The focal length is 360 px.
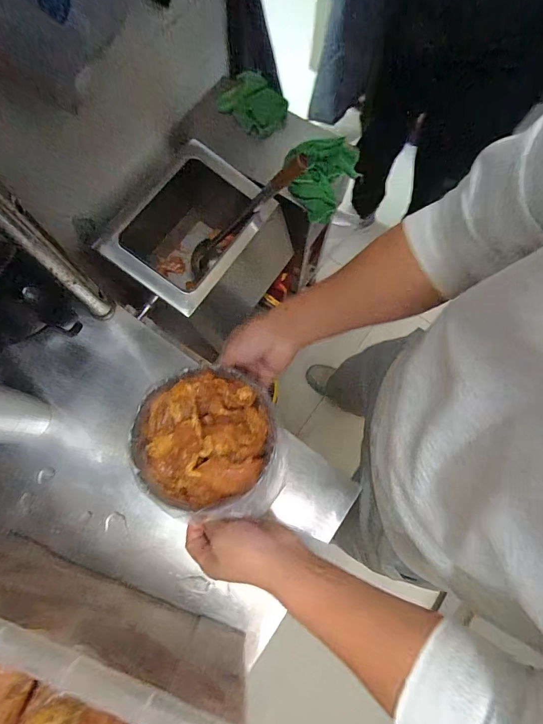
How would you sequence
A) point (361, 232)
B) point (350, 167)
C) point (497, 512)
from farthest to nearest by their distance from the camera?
point (361, 232)
point (350, 167)
point (497, 512)

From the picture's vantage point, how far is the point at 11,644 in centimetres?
28.9

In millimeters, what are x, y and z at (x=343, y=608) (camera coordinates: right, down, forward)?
(62, 215, 318)

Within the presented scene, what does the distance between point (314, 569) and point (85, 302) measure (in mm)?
482

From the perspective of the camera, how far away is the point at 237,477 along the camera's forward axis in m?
0.412

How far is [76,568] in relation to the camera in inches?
19.19

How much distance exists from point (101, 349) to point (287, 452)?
0.380 m

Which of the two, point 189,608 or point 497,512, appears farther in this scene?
point 189,608

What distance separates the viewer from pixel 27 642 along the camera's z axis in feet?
0.972

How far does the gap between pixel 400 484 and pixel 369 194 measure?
51.15 inches

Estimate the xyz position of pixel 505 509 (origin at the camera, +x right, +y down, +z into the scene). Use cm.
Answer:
(14.5, 9.1, 22.6)

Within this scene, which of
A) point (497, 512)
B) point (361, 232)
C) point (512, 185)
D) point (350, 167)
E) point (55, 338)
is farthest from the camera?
point (361, 232)

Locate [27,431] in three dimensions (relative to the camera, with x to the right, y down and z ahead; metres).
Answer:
(-0.376, 0.107, 0.562)

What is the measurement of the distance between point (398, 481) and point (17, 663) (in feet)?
1.152

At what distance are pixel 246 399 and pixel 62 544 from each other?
0.343 m

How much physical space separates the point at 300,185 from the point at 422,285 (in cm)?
53.4

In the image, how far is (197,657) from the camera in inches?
15.56

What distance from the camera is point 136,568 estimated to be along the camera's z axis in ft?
1.671

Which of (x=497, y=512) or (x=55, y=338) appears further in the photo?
(x=55, y=338)

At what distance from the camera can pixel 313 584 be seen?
1.094 feet

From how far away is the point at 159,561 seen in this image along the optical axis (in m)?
0.519

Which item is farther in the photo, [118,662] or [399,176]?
[399,176]

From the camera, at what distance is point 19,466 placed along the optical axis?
21.82 inches
